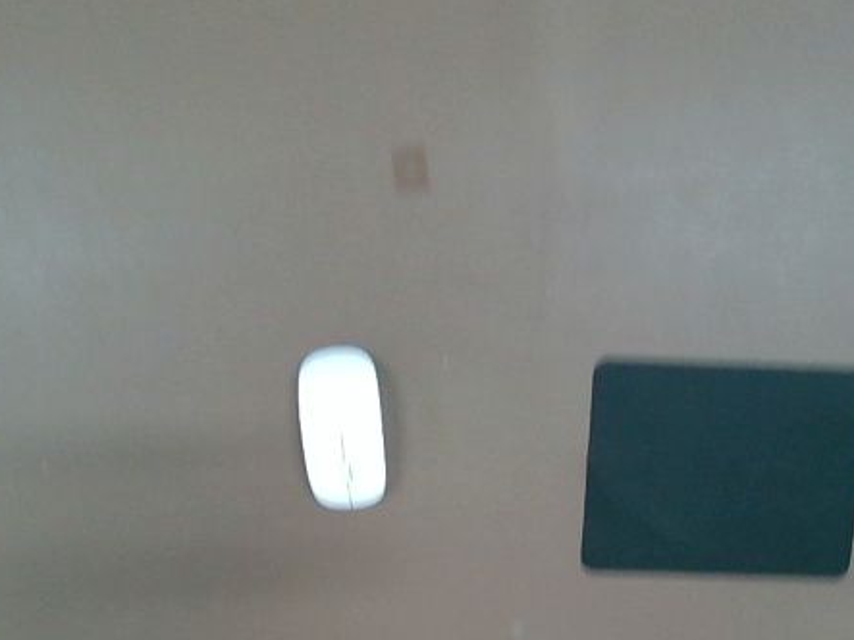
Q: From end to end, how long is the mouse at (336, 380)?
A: 4.8 inches
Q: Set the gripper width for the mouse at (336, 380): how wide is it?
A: 2.3 inches
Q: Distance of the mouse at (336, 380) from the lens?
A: 21.2 inches
